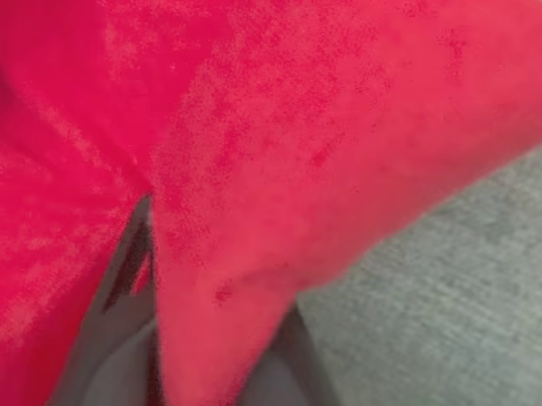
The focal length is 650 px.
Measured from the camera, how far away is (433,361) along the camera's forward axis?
106 millimetres

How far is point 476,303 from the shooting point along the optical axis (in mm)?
104

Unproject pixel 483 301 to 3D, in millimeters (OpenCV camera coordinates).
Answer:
(31, 14, 104)

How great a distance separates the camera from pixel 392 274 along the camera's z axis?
107 millimetres

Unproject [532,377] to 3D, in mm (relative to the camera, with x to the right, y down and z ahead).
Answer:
(37, 25, 103)

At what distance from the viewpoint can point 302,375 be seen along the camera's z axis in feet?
0.241

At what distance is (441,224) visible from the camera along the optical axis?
10.5 centimetres

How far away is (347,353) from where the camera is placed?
10.9 centimetres

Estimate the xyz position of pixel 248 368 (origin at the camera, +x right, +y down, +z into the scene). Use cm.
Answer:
(-0.3, 1.8, 7.5)

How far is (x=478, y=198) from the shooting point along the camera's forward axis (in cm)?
10.4

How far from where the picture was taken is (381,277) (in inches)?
4.22

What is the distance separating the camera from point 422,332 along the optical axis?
0.349ft
